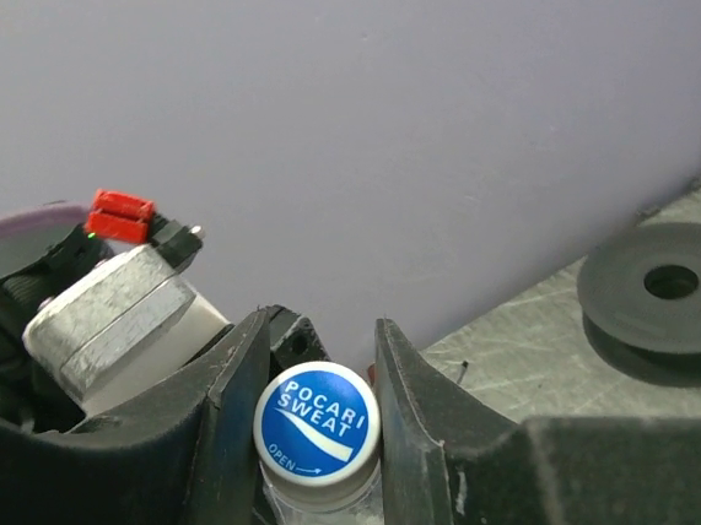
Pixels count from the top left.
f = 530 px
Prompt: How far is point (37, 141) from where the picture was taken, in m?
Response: Around 0.494 m.

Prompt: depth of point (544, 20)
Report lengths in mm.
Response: It's roughly 594 mm from the lens.

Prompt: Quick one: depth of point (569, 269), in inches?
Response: It's 30.1 in away.

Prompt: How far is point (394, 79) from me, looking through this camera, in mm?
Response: Maybe 573 mm.

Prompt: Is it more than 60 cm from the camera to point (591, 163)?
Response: yes

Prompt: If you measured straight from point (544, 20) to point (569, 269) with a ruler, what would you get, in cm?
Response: roughly 34.2 cm

